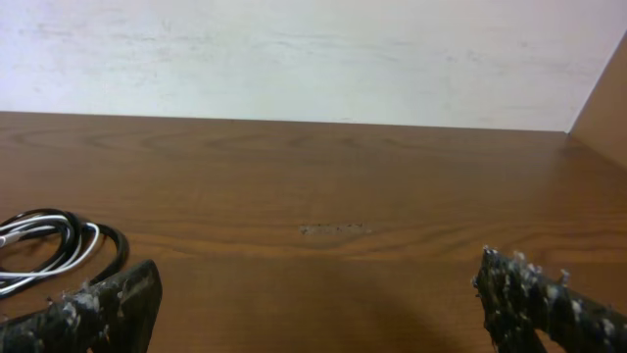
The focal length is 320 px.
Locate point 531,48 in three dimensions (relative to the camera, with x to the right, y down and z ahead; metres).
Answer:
(0.392, -0.224, 0.558)

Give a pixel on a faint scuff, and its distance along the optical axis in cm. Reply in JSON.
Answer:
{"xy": [333, 230], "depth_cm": 35.8}

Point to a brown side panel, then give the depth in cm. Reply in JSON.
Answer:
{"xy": [602, 88], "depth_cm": 58.0}

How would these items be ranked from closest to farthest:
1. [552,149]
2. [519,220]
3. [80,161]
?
[519,220]
[80,161]
[552,149]

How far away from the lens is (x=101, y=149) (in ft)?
1.594

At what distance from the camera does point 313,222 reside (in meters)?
0.369

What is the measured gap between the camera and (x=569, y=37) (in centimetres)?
55.2

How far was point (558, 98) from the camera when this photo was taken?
0.608 meters

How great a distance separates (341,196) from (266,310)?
0.613 ft

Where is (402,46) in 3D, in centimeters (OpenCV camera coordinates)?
(15.9, -22.3, 55.0)

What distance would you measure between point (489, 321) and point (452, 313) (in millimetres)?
216

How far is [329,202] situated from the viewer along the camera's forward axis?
1.320 feet

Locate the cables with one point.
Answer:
(59, 244)

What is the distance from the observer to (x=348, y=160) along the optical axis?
0.497 metres

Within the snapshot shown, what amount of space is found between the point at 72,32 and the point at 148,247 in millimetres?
434

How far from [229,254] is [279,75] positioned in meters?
0.358

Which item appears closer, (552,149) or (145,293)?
(145,293)

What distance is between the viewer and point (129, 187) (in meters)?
0.407

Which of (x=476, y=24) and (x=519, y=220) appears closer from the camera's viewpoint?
(x=519, y=220)

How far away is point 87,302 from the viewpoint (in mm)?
69
